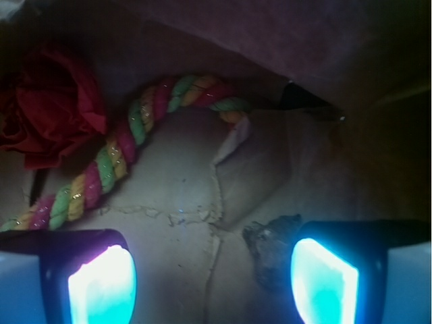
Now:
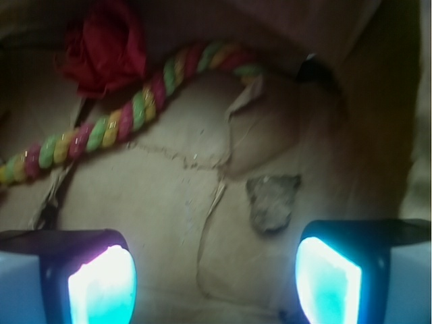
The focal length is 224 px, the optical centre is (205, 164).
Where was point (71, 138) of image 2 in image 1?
[29, 218]
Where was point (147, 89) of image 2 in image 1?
[112, 144]
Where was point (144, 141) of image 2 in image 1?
[118, 202]
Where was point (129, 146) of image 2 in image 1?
[102, 212]
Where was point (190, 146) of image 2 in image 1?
[173, 199]
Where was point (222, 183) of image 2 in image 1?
[216, 237]
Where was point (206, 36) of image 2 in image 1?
[172, 71]
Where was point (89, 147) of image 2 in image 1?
[53, 225]
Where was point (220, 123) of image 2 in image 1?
[202, 167]
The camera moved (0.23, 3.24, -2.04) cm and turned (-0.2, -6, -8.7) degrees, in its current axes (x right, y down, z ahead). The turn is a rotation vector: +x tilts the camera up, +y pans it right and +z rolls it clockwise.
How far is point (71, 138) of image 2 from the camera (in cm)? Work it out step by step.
Same point in image 1: (29, 218)
Lens distortion: too large to triangulate
Depth ≈ 14.3 cm
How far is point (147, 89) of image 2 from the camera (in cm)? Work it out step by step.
Same point in image 1: (112, 144)
Lens distortion: small
Without the rotation = (112, 144) rotated by (0.2, 6, 8.7) degrees = (142, 132)
Parallax in y = 132 - 89 = 43 px
Pixels from centre = 132 - 164 = -32 px
Depth = (focal length * move down - pixels from centre * move ahead) / parallax = (224 * 3.24 - (-32) * (-2.04)) / 43 = (725.76 - 65.28) / 43 = 660.48 / 43 = 15.4 cm
